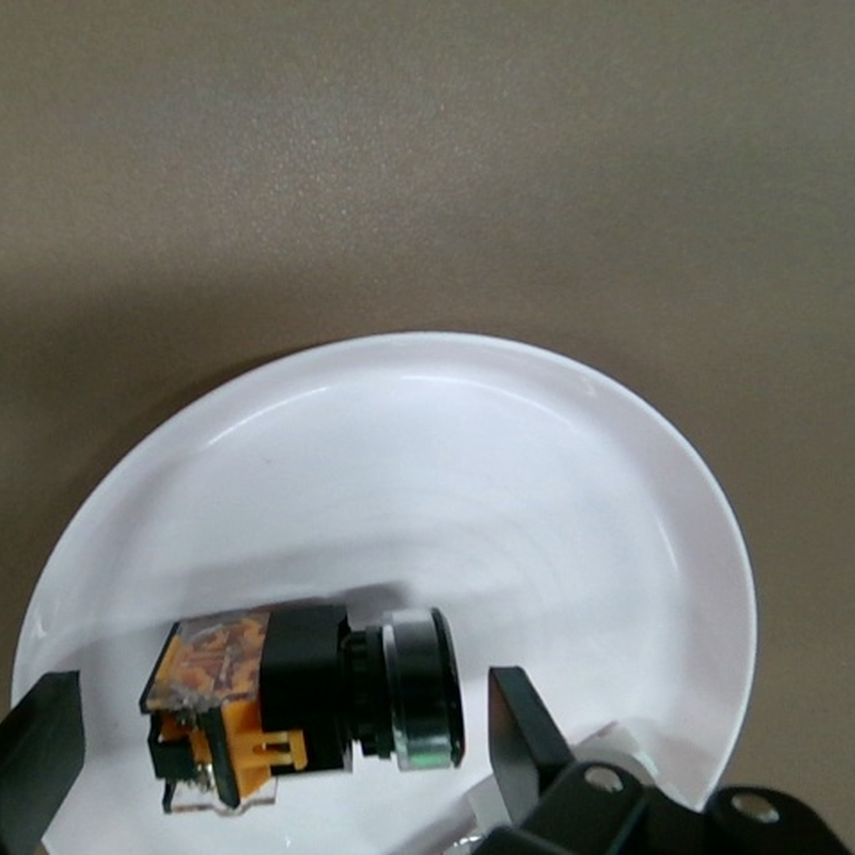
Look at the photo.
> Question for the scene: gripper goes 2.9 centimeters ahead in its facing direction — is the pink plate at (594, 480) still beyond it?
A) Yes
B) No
B
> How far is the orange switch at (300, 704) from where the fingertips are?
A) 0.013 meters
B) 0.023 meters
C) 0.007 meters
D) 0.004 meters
B
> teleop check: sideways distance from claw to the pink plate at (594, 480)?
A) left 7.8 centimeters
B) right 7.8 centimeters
B
